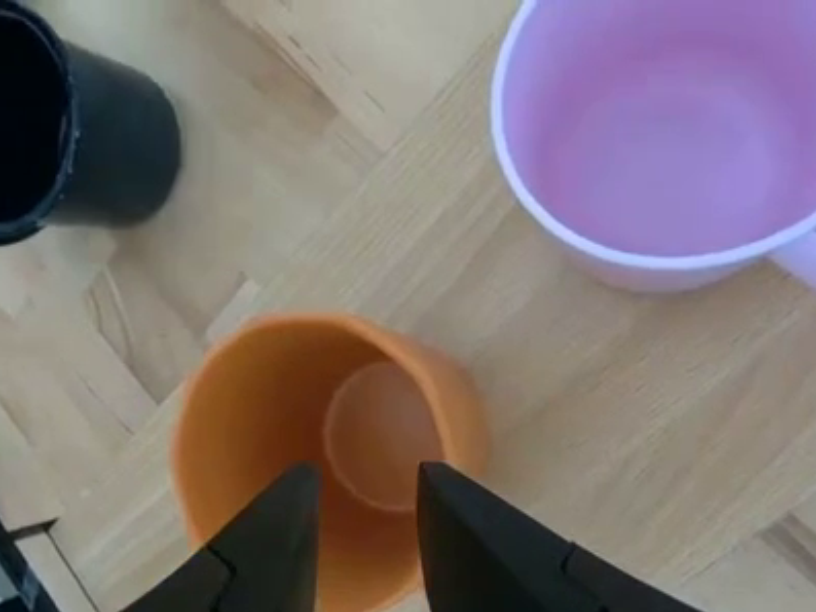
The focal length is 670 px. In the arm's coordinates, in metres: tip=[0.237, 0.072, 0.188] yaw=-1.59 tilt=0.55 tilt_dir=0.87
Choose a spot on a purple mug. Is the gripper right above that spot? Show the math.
Purple mug: pixel (710, 124)
Going straight down, the gripper lands at: (524, 414)
Gap right in the image ≈ 0.059 m
Gap up in the image ≈ 0.098 m
Image right, in the arm's axes = (cos(yaw), sin(yaw)) = (cos(-1.59), sin(-1.59)) = (-0.019, -1.000)
Image up, in the arm's axes = (-sin(yaw), cos(yaw)) = (1.000, -0.019)
Move = gap right × image right + gap up × image up = 0.059 × (-0.019, -1.000) + 0.098 × (1.000, -0.019) = (0.097, -0.061) m
Target = tip + move = (0.237, 0.072) + (0.097, -0.061) = (0.334, 0.011) m
Distance to move = √(0.097² + (-0.061)²) = 0.115 m
Lined up (within 0.02 m)? 0.115 ≥ 0.02, so no
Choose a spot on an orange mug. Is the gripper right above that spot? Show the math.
Orange mug: pixel (329, 440)
Going straight down, the gripper lands at: (524, 414)
Gap right in the image ≈ -0.076 m
Gap up in the image ≈ -0.012 m
Image right, in the arm's axes = (cos(yaw), sin(yaw)) = (cos(-1.59), sin(-1.59)) = (-0.019, -1.000)
Image up, in the arm's axes = (-sin(yaw), cos(yaw)) = (1.000, -0.019)
Move = gap right × image right + gap up × image up = -0.076 × (-0.019, -1.000) + (-0.012) × (1.000, -0.019) = (-0.011, 0.076) m
Target = tip + move = (0.237, 0.072) + (-0.011, 0.076) = (0.226, 0.148) m
Distance to move = √((-0.011)² + 0.076²) = 0.077 m
Lined up (within 0.02 m)? 0.077 ≥ 0.02, so no
